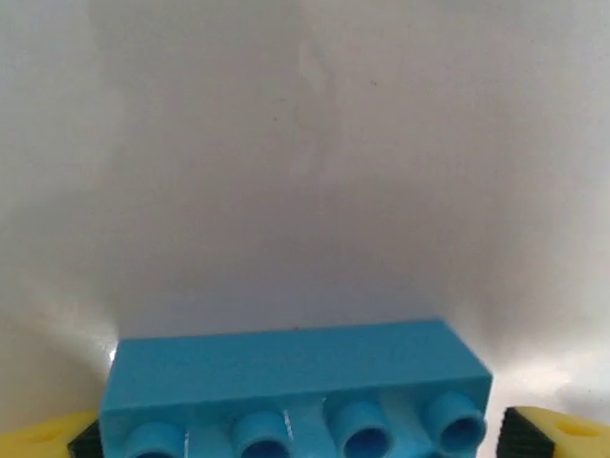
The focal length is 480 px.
- Where along the depth axis is the light blue lego near (292, 418), counting from the camera?
(A) 0.035 metres
(B) 0.317 metres
(C) 0.074 metres
(D) 0.153 metres
- (C) 0.074 metres
- What distance is the spot at (460, 168) from the camera at?
(A) 0.085 metres
(B) 0.147 metres
- (A) 0.085 metres
- Estimate the camera's range to the spot at (409, 183).
(A) 0.040 metres
(B) 0.019 metres
(C) 0.084 metres
- (C) 0.084 metres
- Guess how far the spot at (466, 412) is from the lens.
(A) 0.075 metres
(B) 0.140 metres
- (A) 0.075 metres
- Depth reading at the spot at (46, 115)?
(A) 0.032 metres
(B) 0.069 metres
- (B) 0.069 metres
- For this image, determine the depth of the spot at (196, 52).
(A) 0.113 metres
(B) 0.071 metres
- (B) 0.071 metres
